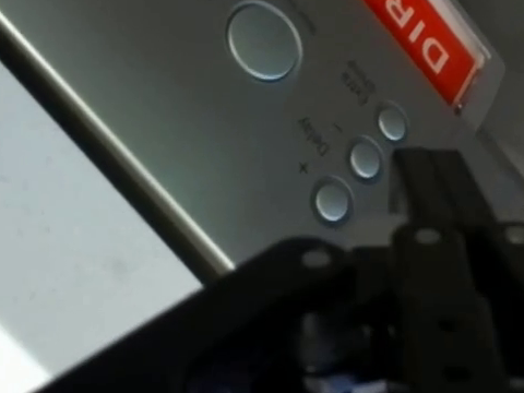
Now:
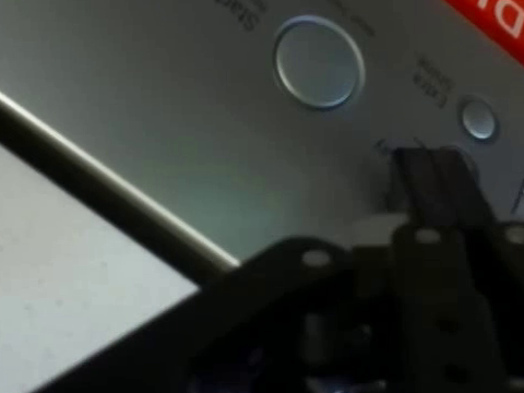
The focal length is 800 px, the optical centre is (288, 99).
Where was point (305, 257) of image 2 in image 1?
on the gripper
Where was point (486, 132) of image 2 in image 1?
[396, 136]
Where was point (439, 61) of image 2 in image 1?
[367, 68]
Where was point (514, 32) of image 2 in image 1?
[436, 68]
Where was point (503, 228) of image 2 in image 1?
on the gripper
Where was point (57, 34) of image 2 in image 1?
out of view
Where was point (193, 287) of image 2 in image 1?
[122, 199]
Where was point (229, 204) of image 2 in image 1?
[166, 138]
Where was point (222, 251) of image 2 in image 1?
[152, 175]
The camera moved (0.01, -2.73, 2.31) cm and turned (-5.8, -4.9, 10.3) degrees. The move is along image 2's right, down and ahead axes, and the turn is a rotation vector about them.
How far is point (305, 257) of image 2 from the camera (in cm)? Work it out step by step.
In image 1: it moves with the camera, so can't triangulate
Depth ~ 11.8 cm
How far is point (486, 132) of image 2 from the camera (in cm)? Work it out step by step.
In image 1: (396, 136)
Lens distortion: small
With the camera's turn undone = (396, 136) rotated by (5.8, 4.9, -10.3) degrees = (464, 29)
Disparity in y = 29 - 132 = -103 px
Pixels from centre = 29 - 99 = -70 px
Depth = (focal length * move down - pixels from centre * move ahead) / disparity = (800 * (-2.73) - (-70) * 2.31) / (-103) = (-2184 - (-161.7)) / (-103) = -2022.3 / (-103) = 19.6 cm
